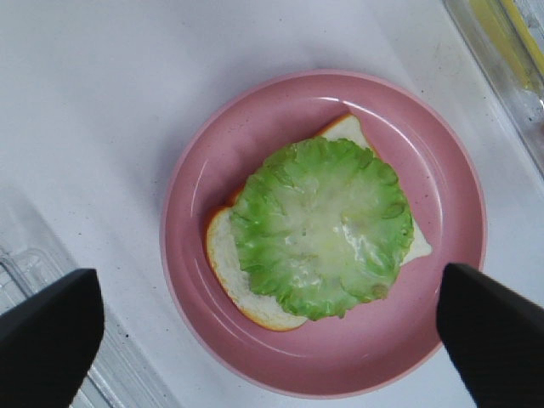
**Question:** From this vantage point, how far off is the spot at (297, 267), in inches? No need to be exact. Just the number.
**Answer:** 10

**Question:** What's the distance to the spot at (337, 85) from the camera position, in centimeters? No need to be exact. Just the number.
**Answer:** 27

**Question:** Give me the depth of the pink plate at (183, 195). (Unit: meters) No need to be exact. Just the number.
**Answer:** 0.27

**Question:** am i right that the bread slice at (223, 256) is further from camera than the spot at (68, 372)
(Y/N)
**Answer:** Y

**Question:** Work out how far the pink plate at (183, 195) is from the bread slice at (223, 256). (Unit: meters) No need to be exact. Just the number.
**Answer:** 0.05

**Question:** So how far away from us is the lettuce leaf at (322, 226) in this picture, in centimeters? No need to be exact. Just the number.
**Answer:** 27

